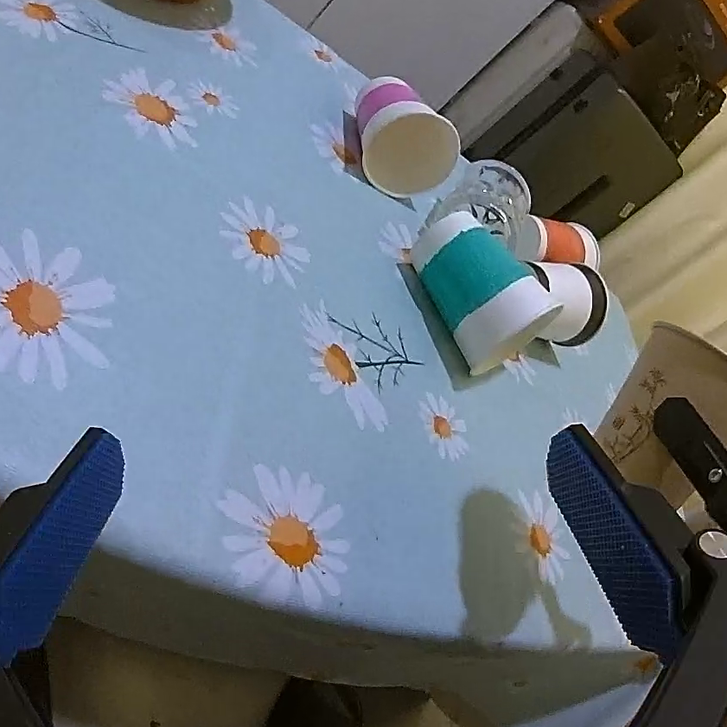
<question>Starting from the brown paper cup near (679, 363), which way in the image do you go to reach the pink cup near (411, 149): up or down?</question>
<answer>Up.</answer>
<question>What horizontal direction, left or right, takes the brown paper cup near (679, 363) to the teal-banded cup near (492, 304) in this picture?</question>
<answer>Left.</answer>
<question>Relative to the brown paper cup near (679, 363), which way is the pink cup near (411, 149) in the photo: right or left?</question>
<answer>Left.</answer>
<question>Estimate the width of the pink cup near (411, 149): is it above 0.04 m? Answer yes or no.</question>
<answer>Yes.</answer>
